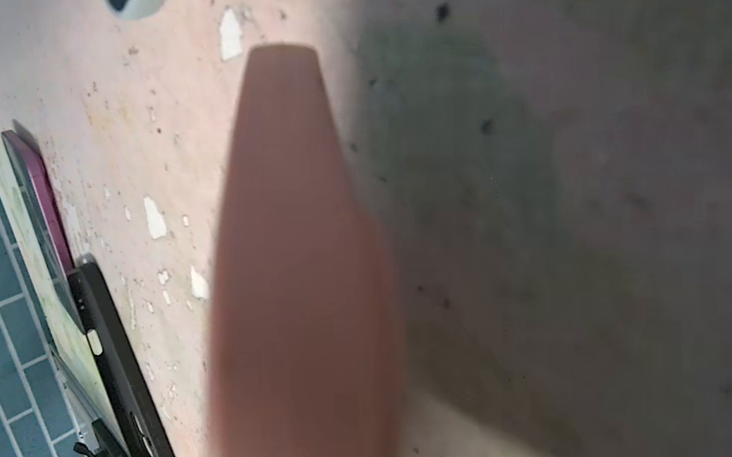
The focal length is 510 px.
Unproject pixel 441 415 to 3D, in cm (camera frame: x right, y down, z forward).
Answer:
(1.5, 3.7, 11.1)

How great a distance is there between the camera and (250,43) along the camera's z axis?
11.8 centimetres

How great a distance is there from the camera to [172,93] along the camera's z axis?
0.154 m

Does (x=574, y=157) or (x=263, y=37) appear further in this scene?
(x=263, y=37)

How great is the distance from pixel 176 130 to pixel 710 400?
0.145m

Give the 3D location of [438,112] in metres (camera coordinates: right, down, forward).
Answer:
(0.011, -0.018, 0.089)

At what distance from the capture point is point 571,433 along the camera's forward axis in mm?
90

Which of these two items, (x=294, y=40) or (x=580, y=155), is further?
(x=294, y=40)

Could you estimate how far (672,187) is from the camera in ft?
0.228

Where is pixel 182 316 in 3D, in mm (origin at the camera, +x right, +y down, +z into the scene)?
(-81, 36, 210)

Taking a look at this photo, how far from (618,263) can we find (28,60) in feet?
0.998

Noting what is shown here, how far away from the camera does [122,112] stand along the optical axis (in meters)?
0.187

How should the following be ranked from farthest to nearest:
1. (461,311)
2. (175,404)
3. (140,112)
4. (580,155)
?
1. (175,404)
2. (140,112)
3. (461,311)
4. (580,155)

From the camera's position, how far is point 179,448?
287 millimetres

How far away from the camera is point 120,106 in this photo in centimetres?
18.6

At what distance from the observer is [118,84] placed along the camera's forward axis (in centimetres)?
18.1

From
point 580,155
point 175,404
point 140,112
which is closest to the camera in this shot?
point 580,155

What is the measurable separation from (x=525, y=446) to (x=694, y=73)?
6.3cm

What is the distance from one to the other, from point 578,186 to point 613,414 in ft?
0.110

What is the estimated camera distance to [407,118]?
9.4 cm

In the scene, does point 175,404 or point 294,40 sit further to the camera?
point 175,404

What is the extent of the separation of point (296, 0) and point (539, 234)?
2.47 inches

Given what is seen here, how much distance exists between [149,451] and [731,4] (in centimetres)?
38.0
